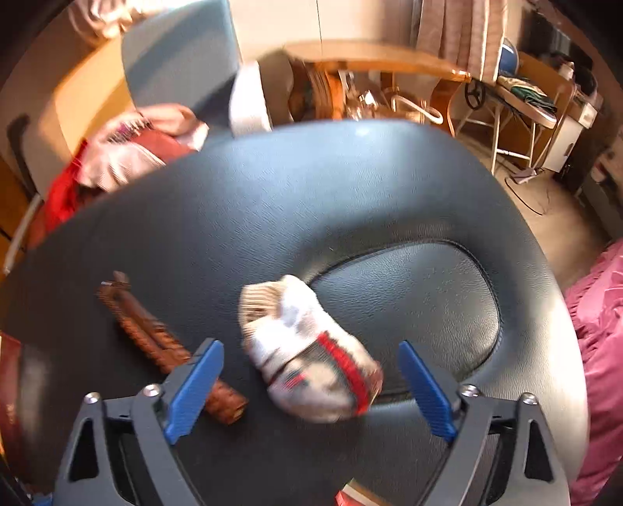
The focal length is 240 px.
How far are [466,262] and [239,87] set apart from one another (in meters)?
0.572

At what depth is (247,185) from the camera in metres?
0.228

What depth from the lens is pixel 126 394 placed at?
137mm

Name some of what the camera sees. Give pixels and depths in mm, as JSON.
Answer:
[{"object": "black table", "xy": [273, 218], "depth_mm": 204}, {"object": "balled white sock", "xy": [312, 354], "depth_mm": 113}]

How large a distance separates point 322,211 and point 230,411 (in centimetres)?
16.9

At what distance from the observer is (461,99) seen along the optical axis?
84.0 centimetres

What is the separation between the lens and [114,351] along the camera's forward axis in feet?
0.509

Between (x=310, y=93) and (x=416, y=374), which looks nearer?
(x=416, y=374)

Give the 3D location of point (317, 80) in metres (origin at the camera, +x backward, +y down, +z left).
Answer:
(-0.472, -0.496, -0.017)

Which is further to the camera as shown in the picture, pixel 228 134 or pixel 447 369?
pixel 228 134

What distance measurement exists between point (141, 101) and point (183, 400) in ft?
2.978

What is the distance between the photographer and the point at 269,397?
138 mm

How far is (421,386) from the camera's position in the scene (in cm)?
8.2

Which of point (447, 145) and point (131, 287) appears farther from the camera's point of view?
point (447, 145)

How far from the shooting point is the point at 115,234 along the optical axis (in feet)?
0.732

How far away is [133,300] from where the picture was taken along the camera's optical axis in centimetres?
15.5

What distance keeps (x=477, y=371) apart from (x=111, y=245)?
387mm

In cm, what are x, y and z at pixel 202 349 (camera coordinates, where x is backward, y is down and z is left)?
(-9.6, 3.4, 4.9)
